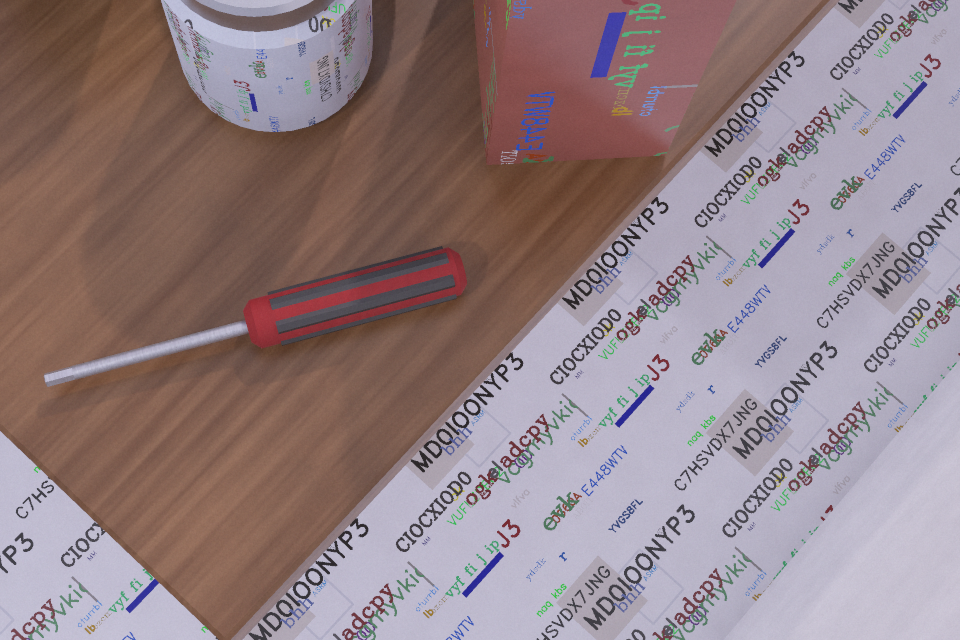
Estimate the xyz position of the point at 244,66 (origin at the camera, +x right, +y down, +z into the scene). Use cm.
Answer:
(-7.9, -8.5, 53.1)

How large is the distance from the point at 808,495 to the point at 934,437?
8.63 inches

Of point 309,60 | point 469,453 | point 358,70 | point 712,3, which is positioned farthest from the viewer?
point 469,453

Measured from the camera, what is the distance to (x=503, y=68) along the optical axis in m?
0.509

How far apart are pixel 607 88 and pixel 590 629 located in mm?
915

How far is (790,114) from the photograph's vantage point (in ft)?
4.965

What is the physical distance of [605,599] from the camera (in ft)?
4.541

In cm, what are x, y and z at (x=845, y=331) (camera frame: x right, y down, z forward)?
(33.7, 1.1, 145.9)

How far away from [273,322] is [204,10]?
11.3cm

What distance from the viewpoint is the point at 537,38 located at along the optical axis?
489mm

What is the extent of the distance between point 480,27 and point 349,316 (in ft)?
0.387

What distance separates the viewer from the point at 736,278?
1467 millimetres

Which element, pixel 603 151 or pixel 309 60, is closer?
pixel 309 60

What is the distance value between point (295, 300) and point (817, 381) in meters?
0.966

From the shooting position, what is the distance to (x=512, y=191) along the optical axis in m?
0.592

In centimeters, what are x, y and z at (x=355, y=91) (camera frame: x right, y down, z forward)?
(-4.7, -8.5, 59.1)

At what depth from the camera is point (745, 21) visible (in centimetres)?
61.5

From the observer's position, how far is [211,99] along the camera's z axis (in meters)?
0.575

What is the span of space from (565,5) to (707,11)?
0.045 metres

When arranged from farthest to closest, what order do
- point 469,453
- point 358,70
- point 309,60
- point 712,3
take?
point 469,453 > point 358,70 > point 309,60 > point 712,3

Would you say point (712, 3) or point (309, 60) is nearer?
point (712, 3)

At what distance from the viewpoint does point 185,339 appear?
55.8cm
